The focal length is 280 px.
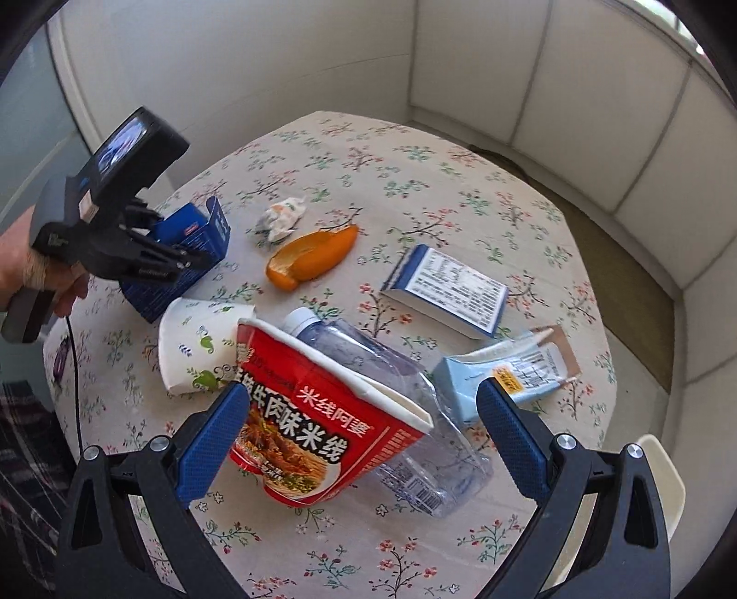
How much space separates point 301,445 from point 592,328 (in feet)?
1.036

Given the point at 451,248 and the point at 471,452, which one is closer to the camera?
the point at 471,452

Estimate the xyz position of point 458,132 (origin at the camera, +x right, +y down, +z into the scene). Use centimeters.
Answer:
(33.7, -61.1, 83.0)

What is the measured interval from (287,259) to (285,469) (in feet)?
0.594

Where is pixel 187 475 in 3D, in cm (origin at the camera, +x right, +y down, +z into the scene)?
(-4.9, 4.8, 5.7)

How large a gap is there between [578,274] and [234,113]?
655mm

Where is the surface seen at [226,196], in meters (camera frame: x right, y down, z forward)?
(-0.176, -0.140, 0.319)

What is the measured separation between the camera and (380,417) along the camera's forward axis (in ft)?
0.435

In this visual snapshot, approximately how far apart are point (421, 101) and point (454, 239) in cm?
84.7

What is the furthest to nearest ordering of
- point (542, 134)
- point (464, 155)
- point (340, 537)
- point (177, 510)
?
point (542, 134) > point (464, 155) > point (340, 537) > point (177, 510)

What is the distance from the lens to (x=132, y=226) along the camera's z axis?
0.632 ft

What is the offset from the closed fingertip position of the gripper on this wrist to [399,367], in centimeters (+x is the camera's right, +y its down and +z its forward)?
(2.2, 0.4, 5.1)

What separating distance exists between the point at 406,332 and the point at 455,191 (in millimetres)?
190

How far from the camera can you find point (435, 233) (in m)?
0.278

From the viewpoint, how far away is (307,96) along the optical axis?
0.545 meters

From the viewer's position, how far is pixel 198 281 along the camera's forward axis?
0.842ft

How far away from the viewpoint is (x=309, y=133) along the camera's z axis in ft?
1.281

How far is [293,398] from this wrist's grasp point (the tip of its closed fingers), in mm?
37

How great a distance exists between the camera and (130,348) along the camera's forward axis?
21.9 cm

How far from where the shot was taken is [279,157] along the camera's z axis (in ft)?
1.157

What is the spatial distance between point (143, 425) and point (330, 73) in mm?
783

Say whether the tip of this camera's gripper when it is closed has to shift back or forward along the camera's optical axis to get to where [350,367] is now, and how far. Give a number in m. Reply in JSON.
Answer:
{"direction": "forward", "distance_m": 0.053}

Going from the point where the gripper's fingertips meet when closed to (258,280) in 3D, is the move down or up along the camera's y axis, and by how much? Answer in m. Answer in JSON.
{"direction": "up", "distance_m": 0.059}

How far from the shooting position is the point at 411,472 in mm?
159

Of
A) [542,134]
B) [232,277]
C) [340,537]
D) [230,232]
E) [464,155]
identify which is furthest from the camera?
[542,134]

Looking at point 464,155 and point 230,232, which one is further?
point 464,155

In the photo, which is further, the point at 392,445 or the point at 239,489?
the point at 239,489
